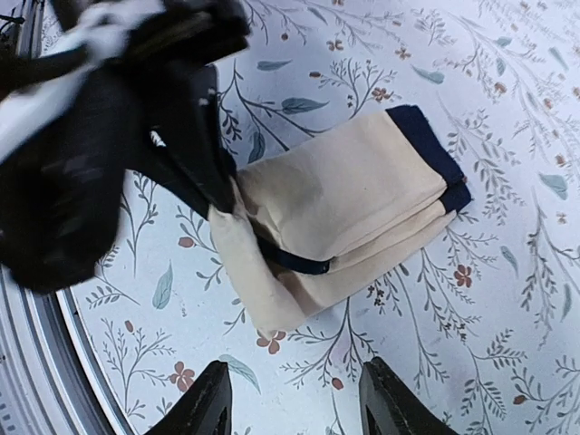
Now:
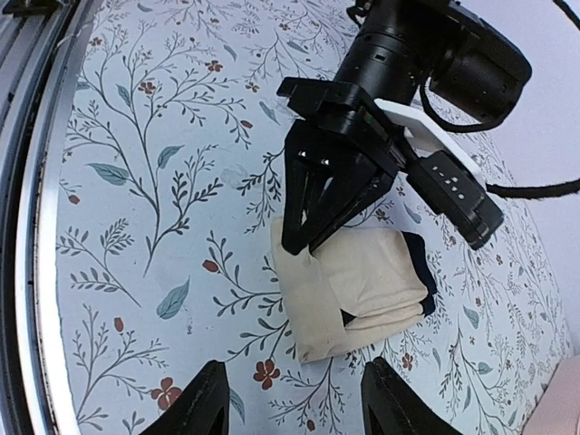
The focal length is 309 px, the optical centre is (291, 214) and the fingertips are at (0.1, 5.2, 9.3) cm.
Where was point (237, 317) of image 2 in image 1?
[224, 285]
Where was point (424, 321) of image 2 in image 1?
[480, 213]
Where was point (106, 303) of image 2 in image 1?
[115, 311]
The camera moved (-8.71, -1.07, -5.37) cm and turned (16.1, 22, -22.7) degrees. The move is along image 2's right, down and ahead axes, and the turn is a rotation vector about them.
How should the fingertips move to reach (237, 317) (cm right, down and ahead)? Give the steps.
Match in image 1: (224, 285)
Lens distortion: small
With the camera's turn undone = (224, 285) rotated by (-16.1, -22, 22.7) degrees = (13, 339)
Parallax in x = 13 - 237 = -224 px
Pixels from centre = 13 - 291 = -278 px
Depth = (focal length * move right - pixels from centre * move ahead) / parallax = (309 * (-8.71) - (-278) * (-5.37)) / (-224) = (-2691.39 - 1492.86) / (-224) = -4184.25 / (-224) = 18.7 cm
Right of the camera ~ -3.4 cm
Down from the camera ~ 6.5 cm
From the fingertips = (right, down, depth) - fingertips = (-3.4, 6.5, 18.7) - (0.1, 5.2, 9.3) = (-3.5, 1.3, 9.4) cm
Between the fingers? no
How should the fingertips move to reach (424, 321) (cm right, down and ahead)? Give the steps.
Match in image 1: (480, 213)
Lens distortion: large, but it mostly cancels out here
With the camera's turn undone = (480, 213) rotated by (-16.1, -22, 22.7) degrees = (322, 342)
Parallax in x = 322 - 424 = -102 px
Pixels from centre = 322 - 291 = 31 px
Depth = (focal length * move right - pixels from centre * move ahead) / parallax = (309 * (-8.71) - 31 * (-5.37)) / (-102) = (-2691.39 - (-166.47)) / (-102) = -2524.92 / (-102) = 24.8 cm
Right of the camera ~ 11.9 cm
Down from the camera ~ 9.5 cm
From the fingertips = (right, down, depth) - fingertips = (11.9, 9.5, 24.8) - (0.1, 5.2, 9.3) = (11.8, 4.3, 15.5) cm
Between the fingers? no
